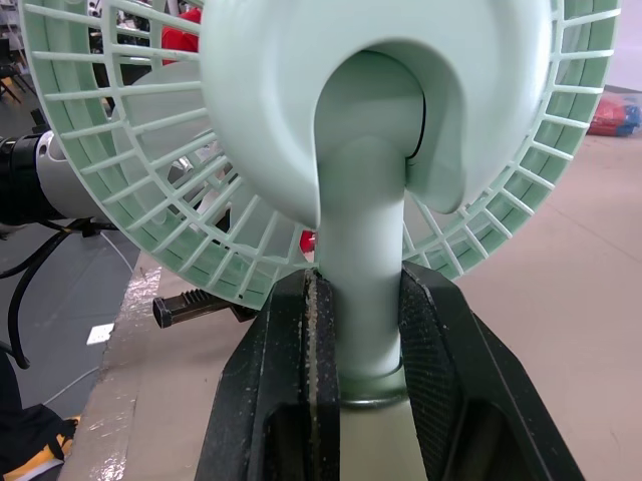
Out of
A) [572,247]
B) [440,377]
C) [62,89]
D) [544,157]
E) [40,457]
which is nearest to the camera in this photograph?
[440,377]

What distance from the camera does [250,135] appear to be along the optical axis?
0.057 meters

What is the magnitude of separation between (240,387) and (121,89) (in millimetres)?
75

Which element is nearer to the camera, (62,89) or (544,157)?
(62,89)

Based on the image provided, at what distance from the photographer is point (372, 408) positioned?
0.092m

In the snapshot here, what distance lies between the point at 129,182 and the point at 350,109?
63 millimetres

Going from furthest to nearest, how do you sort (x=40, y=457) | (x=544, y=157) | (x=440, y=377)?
(x=40, y=457), (x=544, y=157), (x=440, y=377)

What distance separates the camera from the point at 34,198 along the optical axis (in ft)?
0.799

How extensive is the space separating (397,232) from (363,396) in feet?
0.130

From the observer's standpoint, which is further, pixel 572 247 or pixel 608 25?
pixel 572 247

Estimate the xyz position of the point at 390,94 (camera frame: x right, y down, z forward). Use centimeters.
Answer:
(1.2, -2.5, 6.8)

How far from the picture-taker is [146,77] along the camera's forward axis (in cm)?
9.8

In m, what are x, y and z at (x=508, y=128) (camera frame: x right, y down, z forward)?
(0.030, -0.018, 0.063)

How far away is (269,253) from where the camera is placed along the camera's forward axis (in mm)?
111

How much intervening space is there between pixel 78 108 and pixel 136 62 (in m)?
0.018

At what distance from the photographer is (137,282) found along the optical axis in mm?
321

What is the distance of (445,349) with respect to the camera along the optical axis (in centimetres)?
6.4

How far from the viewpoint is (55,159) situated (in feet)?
0.759

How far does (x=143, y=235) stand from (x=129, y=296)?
23.2cm

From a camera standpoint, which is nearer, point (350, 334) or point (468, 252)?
point (350, 334)

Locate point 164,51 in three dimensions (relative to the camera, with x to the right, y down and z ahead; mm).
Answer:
(-38, -45, 94)

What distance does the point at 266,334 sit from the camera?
0.067 metres

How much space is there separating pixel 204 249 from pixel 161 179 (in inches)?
0.82
